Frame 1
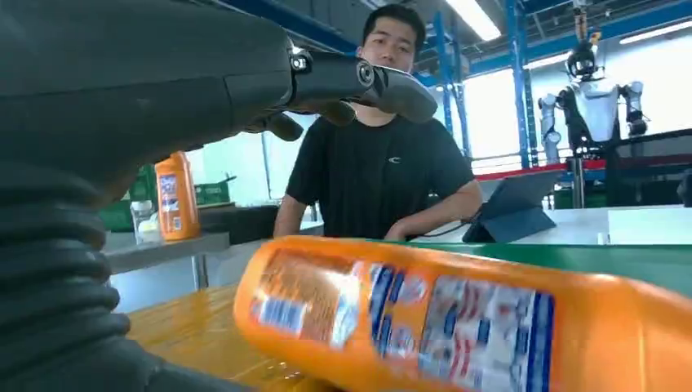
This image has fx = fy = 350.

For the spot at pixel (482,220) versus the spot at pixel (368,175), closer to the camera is the spot at pixel (482,220).
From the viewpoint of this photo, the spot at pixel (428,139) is 109.7cm away.
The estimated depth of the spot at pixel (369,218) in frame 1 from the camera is 109.9cm.
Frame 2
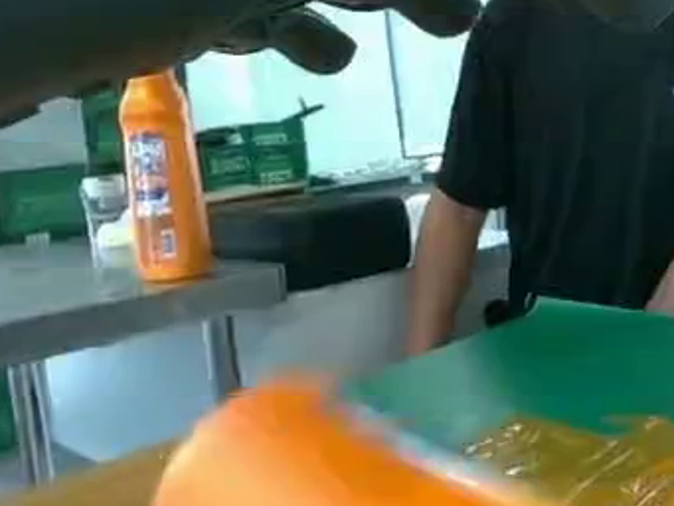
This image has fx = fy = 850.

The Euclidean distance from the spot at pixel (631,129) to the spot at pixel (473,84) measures 23.0cm.
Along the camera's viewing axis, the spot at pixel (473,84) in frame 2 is 111.9cm out.
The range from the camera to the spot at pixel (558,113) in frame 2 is 104.2cm.
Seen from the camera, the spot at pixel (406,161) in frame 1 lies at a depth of 108.1cm.
